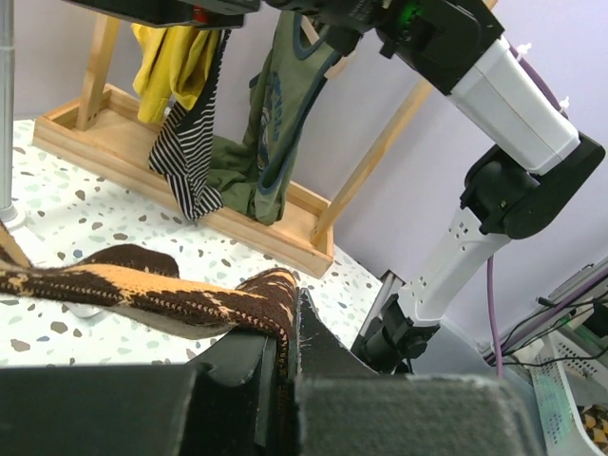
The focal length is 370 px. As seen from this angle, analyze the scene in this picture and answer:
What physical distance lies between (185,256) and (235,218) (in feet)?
0.388

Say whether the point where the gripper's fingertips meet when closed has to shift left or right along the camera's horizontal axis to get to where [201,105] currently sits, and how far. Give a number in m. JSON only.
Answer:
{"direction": "left", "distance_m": 0.147}

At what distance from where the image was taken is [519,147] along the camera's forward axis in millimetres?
359

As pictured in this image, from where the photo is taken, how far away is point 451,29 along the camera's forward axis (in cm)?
24.3

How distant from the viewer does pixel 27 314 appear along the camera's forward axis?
42.6cm

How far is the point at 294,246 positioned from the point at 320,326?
0.627 meters

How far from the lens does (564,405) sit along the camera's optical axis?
73.0 cm

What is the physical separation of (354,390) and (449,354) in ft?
2.843

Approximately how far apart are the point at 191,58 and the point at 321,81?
18.7 cm

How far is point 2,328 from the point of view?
40.4cm

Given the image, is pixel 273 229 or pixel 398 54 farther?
pixel 273 229

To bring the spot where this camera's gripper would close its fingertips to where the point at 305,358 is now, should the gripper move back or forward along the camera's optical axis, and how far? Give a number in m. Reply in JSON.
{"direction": "back", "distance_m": 0.071}

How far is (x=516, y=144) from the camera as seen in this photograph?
35.7 cm

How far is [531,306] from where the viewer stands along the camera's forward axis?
2.738 feet

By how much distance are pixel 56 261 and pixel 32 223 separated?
0.295 ft

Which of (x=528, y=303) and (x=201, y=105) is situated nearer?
(x=201, y=105)

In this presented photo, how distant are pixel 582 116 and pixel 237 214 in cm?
66.1

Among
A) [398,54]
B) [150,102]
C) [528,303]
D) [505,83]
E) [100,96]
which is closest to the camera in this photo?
[398,54]

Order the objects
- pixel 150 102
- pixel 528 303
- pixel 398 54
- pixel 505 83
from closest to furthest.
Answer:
1. pixel 398 54
2. pixel 505 83
3. pixel 150 102
4. pixel 528 303

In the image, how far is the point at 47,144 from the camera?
62.0 cm

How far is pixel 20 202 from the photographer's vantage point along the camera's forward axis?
1.732 ft

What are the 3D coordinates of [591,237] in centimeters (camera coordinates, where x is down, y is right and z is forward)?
(1.4, 57.1, 74.3)

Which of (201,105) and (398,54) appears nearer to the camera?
(398,54)

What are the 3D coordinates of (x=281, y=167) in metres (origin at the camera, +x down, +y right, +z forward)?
(-0.104, -0.047, 0.609)

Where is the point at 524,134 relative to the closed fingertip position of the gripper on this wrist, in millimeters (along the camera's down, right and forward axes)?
(-116, 212, 200)

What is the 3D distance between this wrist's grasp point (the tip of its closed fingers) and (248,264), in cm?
55.1

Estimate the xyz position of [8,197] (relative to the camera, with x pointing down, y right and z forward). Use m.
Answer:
(-0.042, -0.372, 0.451)
